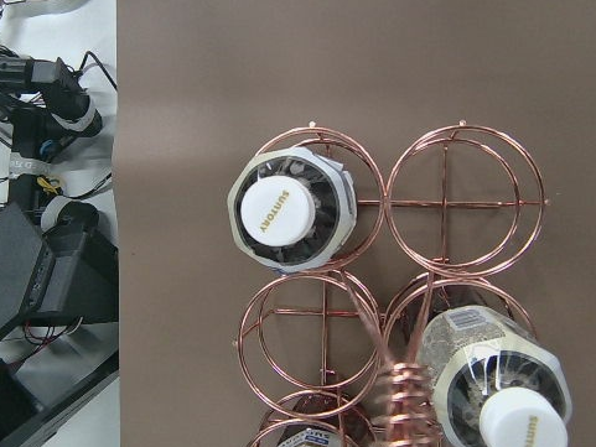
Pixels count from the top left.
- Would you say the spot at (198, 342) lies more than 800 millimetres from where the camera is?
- No.
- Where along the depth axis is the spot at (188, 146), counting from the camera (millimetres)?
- Roughly 468 millimetres.
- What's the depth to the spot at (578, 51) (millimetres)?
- Roughly 428 millimetres.
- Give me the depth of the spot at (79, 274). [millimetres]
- Roughly 470 millimetres.
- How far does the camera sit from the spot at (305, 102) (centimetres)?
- Roughly 46 centimetres.
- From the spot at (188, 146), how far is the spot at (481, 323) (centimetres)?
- Roughly 28 centimetres.
